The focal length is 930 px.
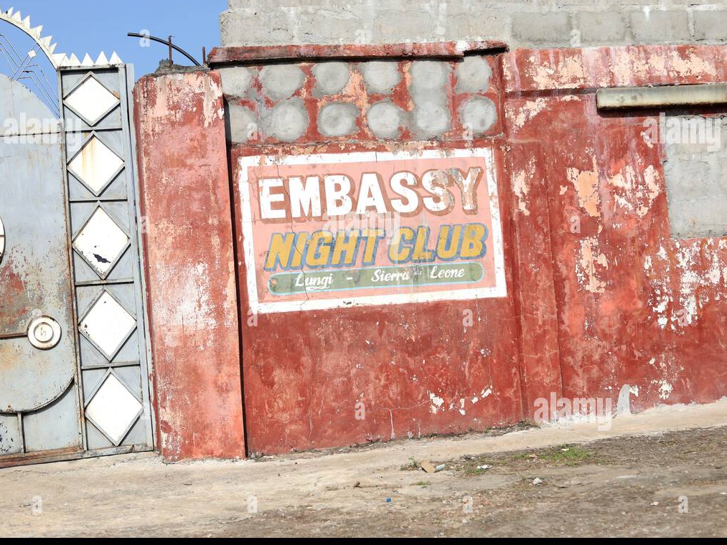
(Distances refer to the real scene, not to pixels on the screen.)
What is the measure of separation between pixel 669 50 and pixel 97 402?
5.24 metres

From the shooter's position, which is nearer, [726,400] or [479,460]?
[479,460]

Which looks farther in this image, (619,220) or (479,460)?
(619,220)

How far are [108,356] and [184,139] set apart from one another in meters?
1.67

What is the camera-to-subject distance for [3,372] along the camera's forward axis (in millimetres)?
6649

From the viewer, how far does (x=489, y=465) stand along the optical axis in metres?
6.01

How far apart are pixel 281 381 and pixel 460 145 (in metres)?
2.26

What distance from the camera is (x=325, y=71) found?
23.1 ft

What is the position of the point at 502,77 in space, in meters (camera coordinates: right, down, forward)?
(1.09, -1.53, 7.26)

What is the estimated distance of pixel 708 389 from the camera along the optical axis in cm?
739

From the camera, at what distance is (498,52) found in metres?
7.31

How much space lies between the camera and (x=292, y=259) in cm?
688

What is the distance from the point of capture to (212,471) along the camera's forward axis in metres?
6.32

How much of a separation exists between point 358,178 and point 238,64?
4.02ft

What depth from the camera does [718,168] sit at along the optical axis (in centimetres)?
757

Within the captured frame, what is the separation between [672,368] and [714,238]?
1.12 m

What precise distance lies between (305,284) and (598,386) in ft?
7.90

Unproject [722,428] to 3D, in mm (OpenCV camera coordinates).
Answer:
(2481, 1079, 6465)

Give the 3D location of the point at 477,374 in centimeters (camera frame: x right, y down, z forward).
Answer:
(87, 78, 710)

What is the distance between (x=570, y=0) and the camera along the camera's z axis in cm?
744
